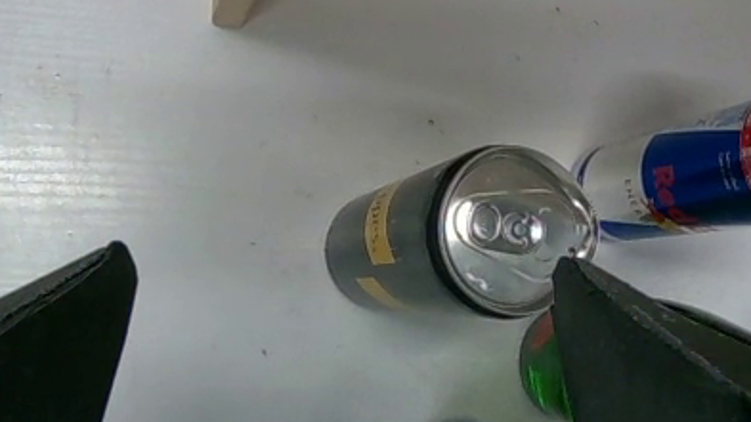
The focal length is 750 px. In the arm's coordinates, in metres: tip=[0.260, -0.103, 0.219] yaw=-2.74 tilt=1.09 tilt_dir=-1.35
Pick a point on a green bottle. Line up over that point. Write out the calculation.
Green bottle: pixel (539, 365)
Going straight down, the gripper lands at: (211, 295)
Offset right in the image: about 0.158 m
Offset up in the image: about -0.032 m
Image right, in the arm's axes = (cos(yaw), sin(yaw)) = (cos(-2.74), sin(-2.74)) = (-0.920, -0.391)
Image up, in the arm's axes = (-sin(yaw), cos(yaw)) = (0.391, -0.920)
Move = offset right * image right + offset up * image up = 0.158 * (-0.920, -0.391) + (-0.032) * (0.391, -0.920) = (-0.158, -0.032) m
New position = tip + move = (0.260, -0.103) + (-0.158, -0.032) = (0.102, -0.135) m
Length of the move = sqrt((-0.158)^2 + (-0.032)^2) = 0.161 m
Lined up before the move (within 0.02 m)? 0.161 >= 0.02, so no
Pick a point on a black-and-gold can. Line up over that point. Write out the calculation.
Black-and-gold can: pixel (469, 233)
Going straight down, the gripper lands at: (211, 295)
Offset right in the image: about 0.060 m
Offset up in the image: about 0.016 m
Image right, in the arm's axes = (cos(yaw), sin(yaw)) = (cos(-2.74), sin(-2.74)) = (-0.920, -0.391)
Image up, in the arm's axes = (-sin(yaw), cos(yaw)) = (0.391, -0.920)
Move = offset right * image right + offset up * image up = 0.060 * (-0.920, -0.391) + 0.016 * (0.391, -0.920) = (-0.049, -0.038) m
New position = tip + move = (0.260, -0.103) + (-0.049, -0.038) = (0.211, -0.141) m
Length of the move = sqrt((-0.049)^2 + (-0.038)^2) = 0.062 m
Lined up before the move (within 0.02 m)? 0.062 >= 0.02, so no
